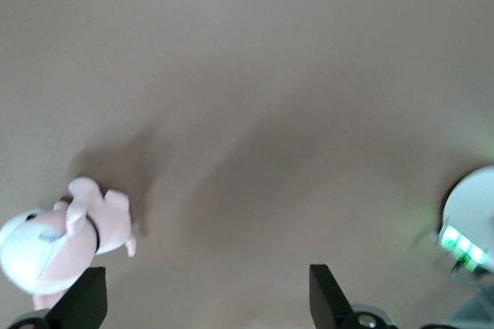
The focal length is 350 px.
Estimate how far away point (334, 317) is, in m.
0.112
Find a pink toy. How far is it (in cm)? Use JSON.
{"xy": [46, 248], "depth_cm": 39.3}
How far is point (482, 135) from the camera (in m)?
0.580
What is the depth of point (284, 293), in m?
0.663
